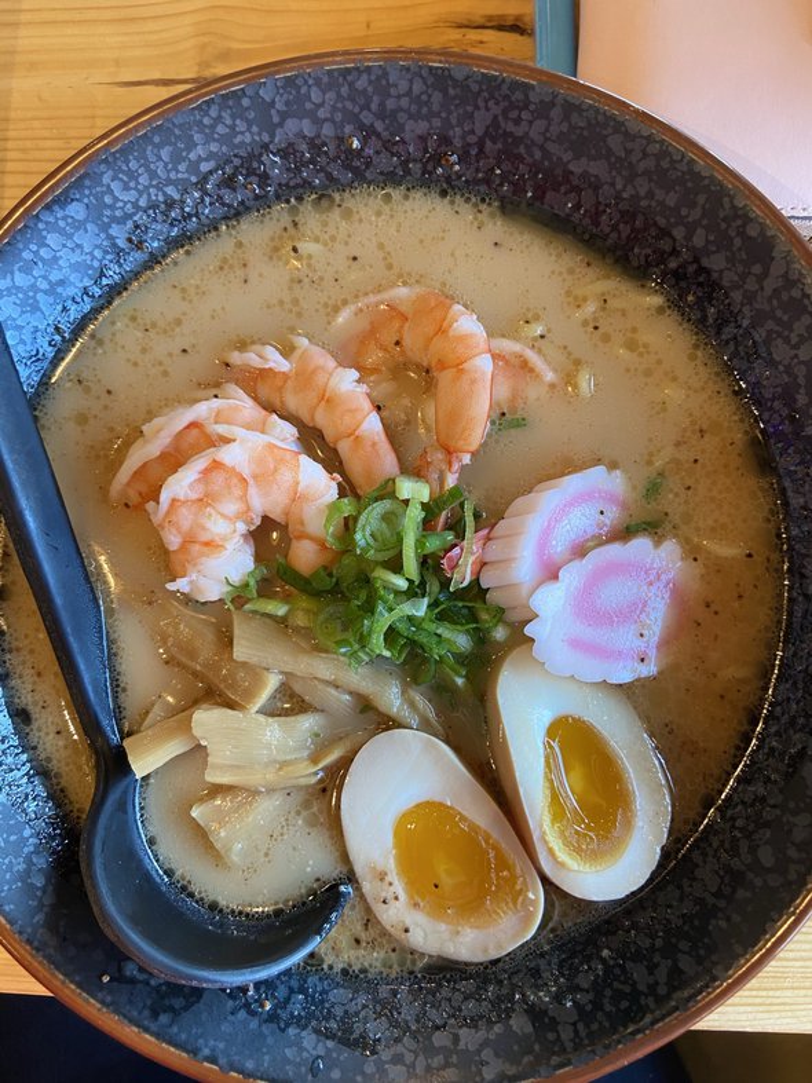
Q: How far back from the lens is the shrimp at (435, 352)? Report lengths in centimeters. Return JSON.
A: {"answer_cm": 26.7}
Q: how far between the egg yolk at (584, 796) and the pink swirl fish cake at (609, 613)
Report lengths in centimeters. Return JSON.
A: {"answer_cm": 3.8}
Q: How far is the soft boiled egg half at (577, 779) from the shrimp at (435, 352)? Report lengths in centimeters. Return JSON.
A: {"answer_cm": 9.3}
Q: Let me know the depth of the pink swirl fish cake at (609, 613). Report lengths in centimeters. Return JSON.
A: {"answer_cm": 26.9}
